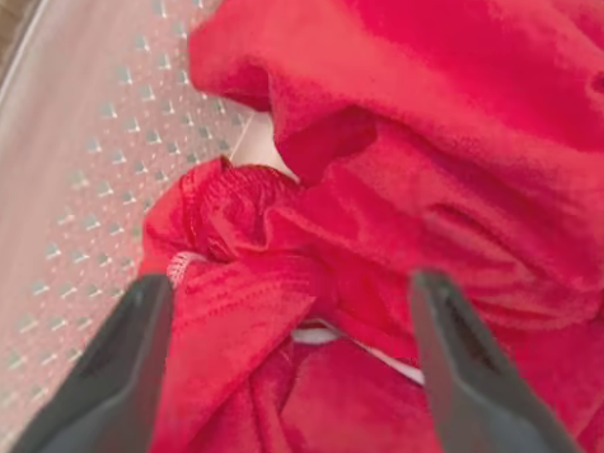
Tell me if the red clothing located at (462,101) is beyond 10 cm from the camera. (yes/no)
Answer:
Yes.
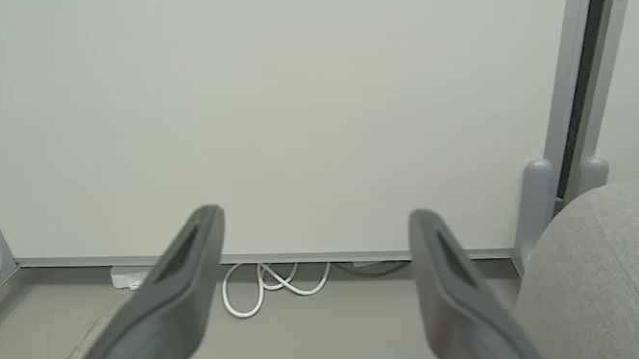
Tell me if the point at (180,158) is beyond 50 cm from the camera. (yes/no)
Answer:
Yes.
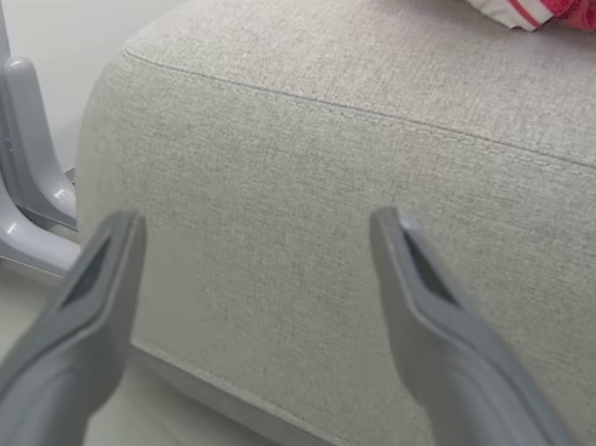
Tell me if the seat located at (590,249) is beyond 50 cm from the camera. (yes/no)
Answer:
No.
